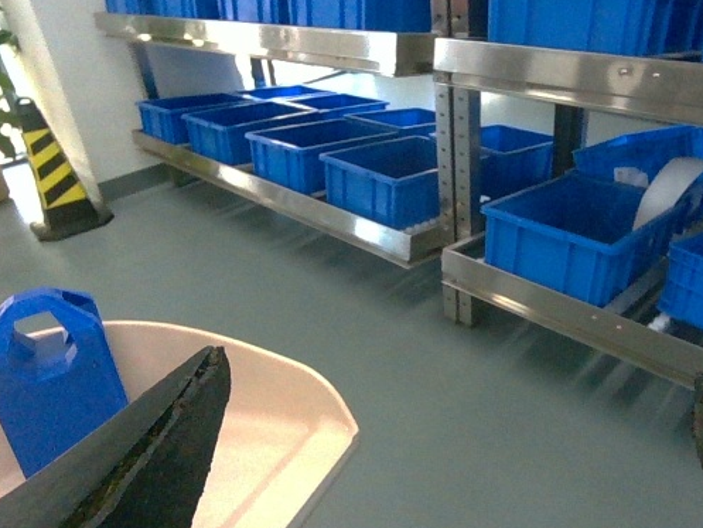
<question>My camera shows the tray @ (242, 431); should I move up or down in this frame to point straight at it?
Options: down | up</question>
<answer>down</answer>
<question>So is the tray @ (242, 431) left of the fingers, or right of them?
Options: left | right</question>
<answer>left</answer>
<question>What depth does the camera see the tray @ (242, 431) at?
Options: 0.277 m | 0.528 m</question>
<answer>0.277 m</answer>
